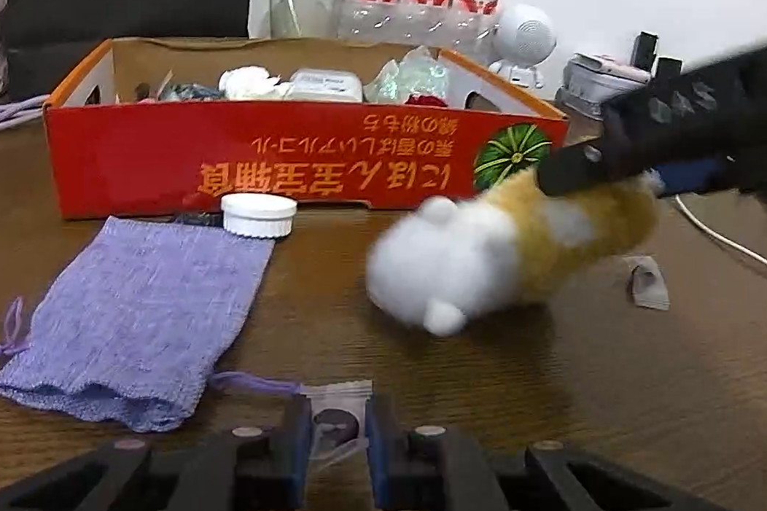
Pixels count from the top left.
Euclidean the red cardboard box at pixel (125,155)–the purple cloth at pixel (133,326): 11.5cm
the white cap at pixel (251,215) measured width: 3.9cm
the white cap at pixel (251,215) vs the purple cloth at pixel (133,326) nearer camera: the purple cloth
depth at the red cardboard box: 28.2cm
